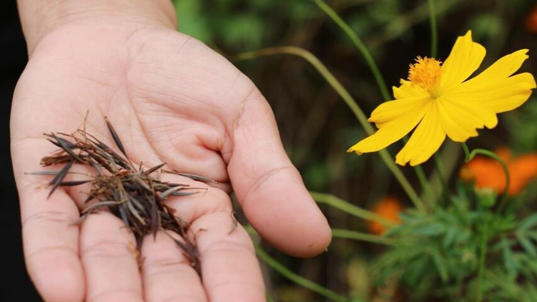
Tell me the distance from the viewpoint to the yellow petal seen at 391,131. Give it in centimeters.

31.2 cm

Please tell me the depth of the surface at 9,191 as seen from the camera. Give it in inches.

16.7 in

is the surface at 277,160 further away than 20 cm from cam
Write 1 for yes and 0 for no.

1

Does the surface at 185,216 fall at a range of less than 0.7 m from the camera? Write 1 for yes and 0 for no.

1

